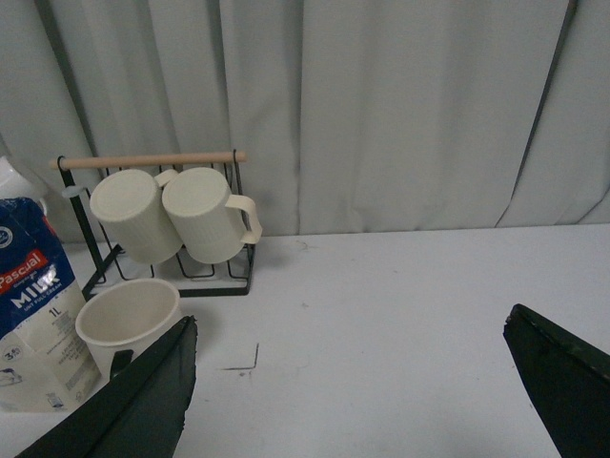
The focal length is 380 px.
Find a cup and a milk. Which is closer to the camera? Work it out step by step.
Cup: at (129, 315), depth ≈ 40.7 cm
Milk: at (39, 304), depth ≈ 32.0 cm
Compare the depths: 32.0 < 40.7
Answer: milk
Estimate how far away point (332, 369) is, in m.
0.404
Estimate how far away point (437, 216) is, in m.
0.620
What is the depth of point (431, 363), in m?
0.408
